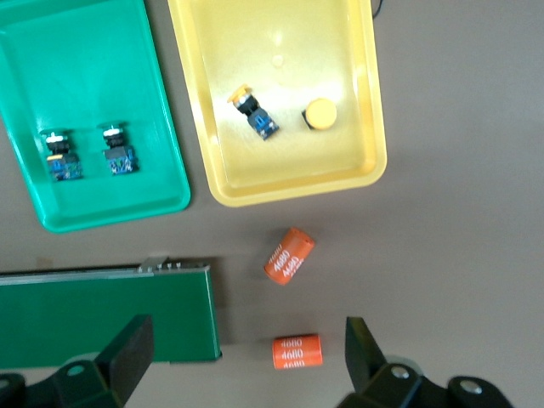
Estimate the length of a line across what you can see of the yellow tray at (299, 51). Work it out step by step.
Real size ≈ 26.3 cm
Opposite edges: (191, 104), (379, 84)
Size in pixels = √((379 - 191)² + (104 - 84)²) = 189 px
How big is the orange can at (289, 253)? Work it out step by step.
Real size ≈ 8.7 cm
Opposite edges: (272, 279), (304, 233)
Size in pixels = √((304 - 272)² + (279 - 233)²) = 56 px
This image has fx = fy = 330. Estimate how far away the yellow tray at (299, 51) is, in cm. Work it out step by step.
Depth = focal length × real size / size in pixels = 330 × 26.3 / 189 = 45.9 cm
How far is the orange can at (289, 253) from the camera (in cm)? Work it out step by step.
Depth = focal length × real size / size in pixels = 330 × 8.7 / 56 = 51.3 cm
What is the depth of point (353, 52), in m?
0.462
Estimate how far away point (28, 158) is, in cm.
50.8
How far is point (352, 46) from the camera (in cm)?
46.0
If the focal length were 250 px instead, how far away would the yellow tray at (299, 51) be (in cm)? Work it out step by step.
Depth = focal length × real size / size in pixels = 250 × 26.3 / 189 = 34.8 cm
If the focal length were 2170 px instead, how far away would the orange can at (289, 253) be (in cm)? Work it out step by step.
Depth = focal length × real size / size in pixels = 2170 × 8.7 / 56 = 337.1 cm
